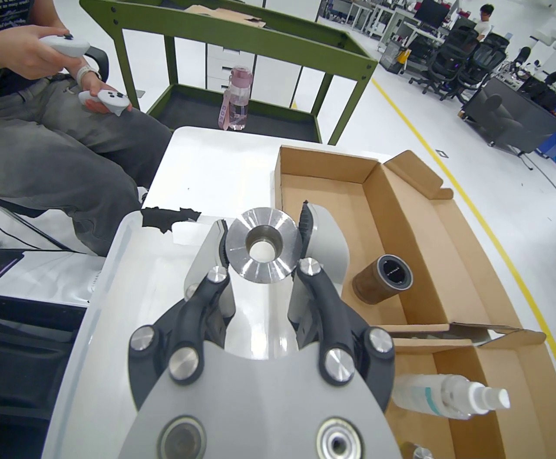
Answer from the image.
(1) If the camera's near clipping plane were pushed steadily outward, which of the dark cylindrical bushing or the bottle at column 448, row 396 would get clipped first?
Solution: the bottle
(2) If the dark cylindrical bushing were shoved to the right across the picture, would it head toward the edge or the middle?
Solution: the edge
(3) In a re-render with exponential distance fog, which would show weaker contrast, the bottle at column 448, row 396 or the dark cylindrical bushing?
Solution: the dark cylindrical bushing
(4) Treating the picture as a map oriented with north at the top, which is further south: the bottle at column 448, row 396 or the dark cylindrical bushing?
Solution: the bottle
